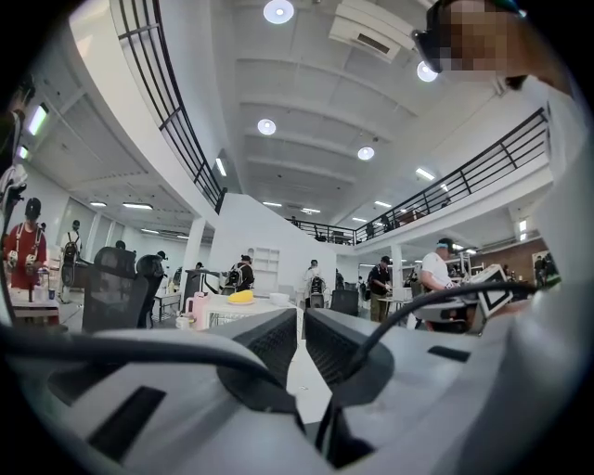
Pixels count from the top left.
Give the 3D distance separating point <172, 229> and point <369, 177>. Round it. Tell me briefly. Taking depth into account, point <172, 229> and point <369, 177> are 25 ft apart.
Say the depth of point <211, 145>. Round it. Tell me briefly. Measured from the camera, point <211, 145> is 10 ft away.
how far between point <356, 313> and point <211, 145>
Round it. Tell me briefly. Point <356, 313> and point <211, 145> sit about 17 ft from each other.
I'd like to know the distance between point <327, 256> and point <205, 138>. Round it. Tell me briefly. distance from point <327, 256> to point <205, 138> is roughly 16 ft
